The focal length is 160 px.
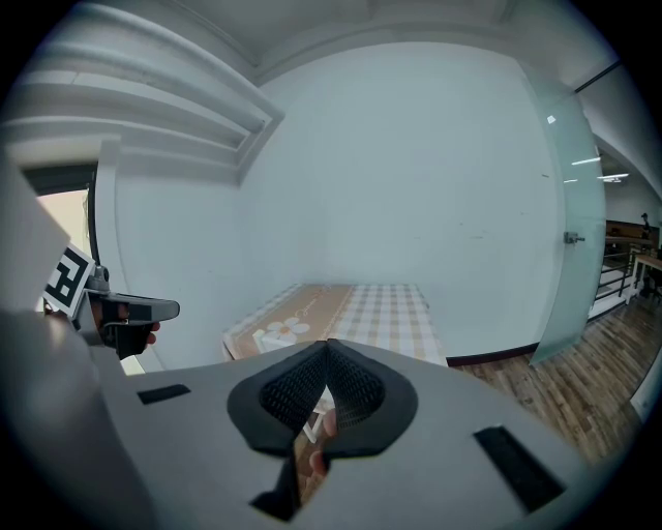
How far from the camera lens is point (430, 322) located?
0.471m

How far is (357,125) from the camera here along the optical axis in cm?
76.2

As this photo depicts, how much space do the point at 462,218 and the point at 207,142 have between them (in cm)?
180.3

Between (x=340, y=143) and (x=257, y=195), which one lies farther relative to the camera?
(x=257, y=195)

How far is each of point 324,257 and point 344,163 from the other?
23.75 inches

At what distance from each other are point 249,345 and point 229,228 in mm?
962

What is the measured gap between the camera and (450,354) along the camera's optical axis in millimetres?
876

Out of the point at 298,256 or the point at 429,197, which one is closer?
the point at 429,197

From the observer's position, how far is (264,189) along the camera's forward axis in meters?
1.077

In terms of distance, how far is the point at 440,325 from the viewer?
0.869 metres

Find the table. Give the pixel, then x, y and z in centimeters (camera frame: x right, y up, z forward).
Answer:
[351, 312], at (9.6, -20.0, 63.1)

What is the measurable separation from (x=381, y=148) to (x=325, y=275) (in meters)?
0.863

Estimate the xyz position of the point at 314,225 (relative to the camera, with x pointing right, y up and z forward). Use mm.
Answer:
(-84, 251, 999)

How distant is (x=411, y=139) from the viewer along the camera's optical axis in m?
0.691

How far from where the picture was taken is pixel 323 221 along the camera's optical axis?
0.976m

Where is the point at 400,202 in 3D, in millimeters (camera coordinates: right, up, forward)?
(409, 345, 802)

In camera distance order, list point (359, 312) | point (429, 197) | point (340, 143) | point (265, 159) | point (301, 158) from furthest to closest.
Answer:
point (265, 159) > point (301, 158) > point (340, 143) > point (429, 197) > point (359, 312)

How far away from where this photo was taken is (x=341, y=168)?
2.821 ft
